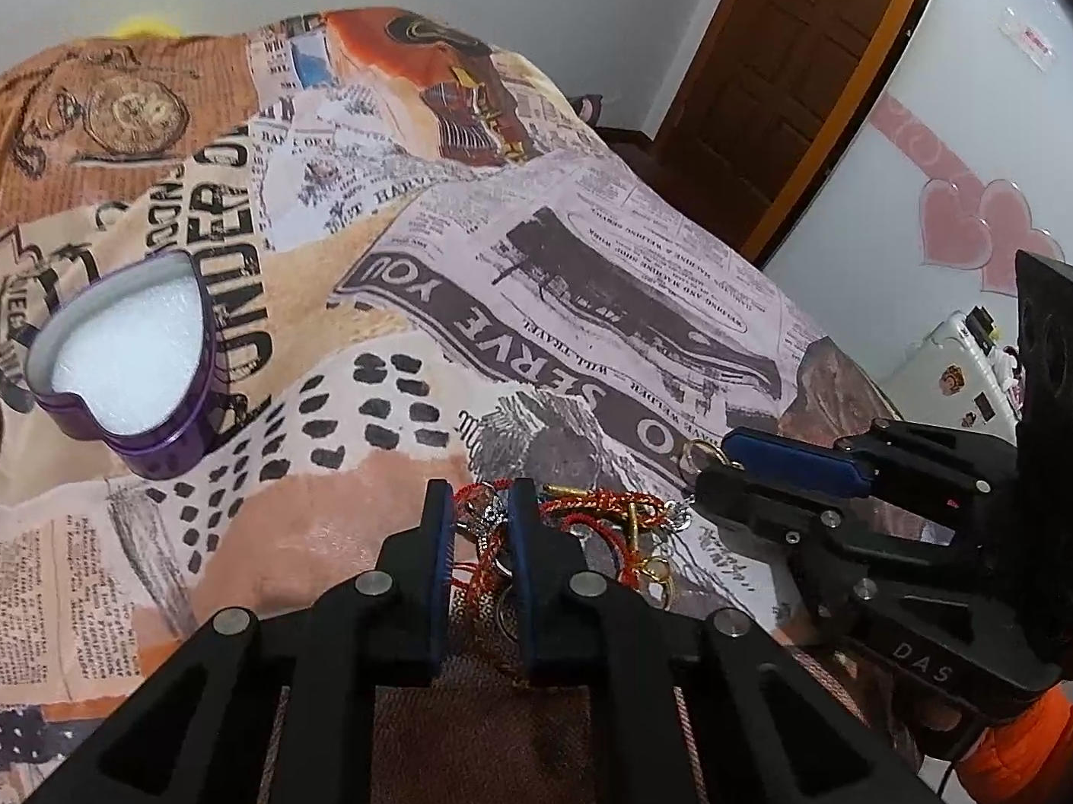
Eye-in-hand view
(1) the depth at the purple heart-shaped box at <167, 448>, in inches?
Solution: 5.8 inches
